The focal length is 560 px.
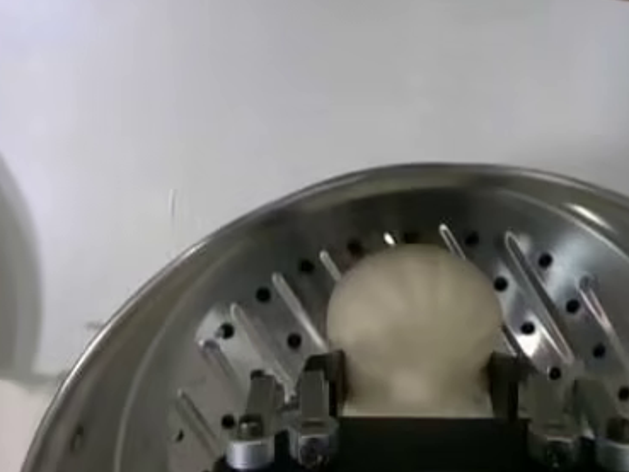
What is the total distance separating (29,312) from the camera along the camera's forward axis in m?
0.41

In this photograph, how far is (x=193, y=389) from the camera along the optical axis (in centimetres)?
26.2

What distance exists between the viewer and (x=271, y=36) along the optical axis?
384mm

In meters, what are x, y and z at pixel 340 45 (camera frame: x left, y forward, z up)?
(-0.018, 0.382, 0.131)

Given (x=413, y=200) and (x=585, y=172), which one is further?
(x=585, y=172)

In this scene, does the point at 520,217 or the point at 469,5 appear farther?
the point at 469,5

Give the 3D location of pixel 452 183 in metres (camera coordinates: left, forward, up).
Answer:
(-0.046, 0.182, 0.018)

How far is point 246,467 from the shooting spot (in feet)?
0.47

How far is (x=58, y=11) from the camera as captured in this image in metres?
0.39

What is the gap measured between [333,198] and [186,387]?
128 millimetres

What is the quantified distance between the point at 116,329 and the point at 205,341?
0.255 feet

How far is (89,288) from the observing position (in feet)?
1.33

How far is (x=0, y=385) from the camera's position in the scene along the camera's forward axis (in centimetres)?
21.4

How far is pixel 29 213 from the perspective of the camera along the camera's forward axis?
0.40m

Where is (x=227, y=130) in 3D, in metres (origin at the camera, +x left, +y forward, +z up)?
(0.057, 0.391, 0.072)

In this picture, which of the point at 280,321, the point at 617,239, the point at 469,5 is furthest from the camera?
the point at 469,5

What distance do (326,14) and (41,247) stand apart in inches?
9.85

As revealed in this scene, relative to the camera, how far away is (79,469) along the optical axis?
22.5cm

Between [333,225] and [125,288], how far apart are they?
213mm

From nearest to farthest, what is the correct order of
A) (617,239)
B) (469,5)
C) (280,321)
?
(617,239) < (280,321) < (469,5)

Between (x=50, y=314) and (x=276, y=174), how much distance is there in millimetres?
183

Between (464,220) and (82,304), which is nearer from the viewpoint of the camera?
(464,220)

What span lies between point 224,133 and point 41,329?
0.605 feet
